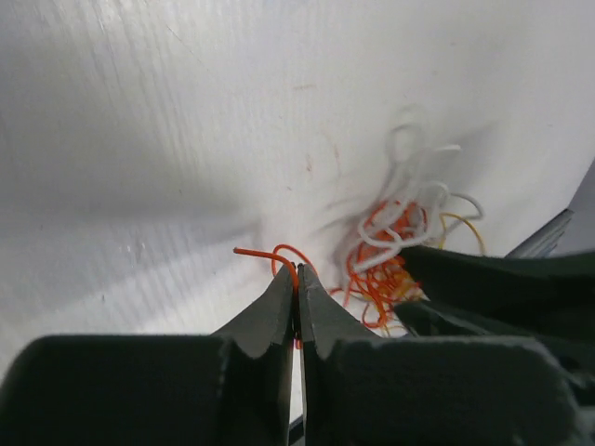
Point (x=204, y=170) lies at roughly 5 inches from the camera.
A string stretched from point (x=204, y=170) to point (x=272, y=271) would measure 3 inches.
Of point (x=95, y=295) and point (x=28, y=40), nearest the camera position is point (x=28, y=40).
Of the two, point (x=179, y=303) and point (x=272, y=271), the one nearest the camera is point (x=179, y=303).
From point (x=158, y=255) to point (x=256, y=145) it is 2 inches.
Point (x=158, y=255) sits 5 inches from the camera.
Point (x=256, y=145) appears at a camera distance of 5 inches.
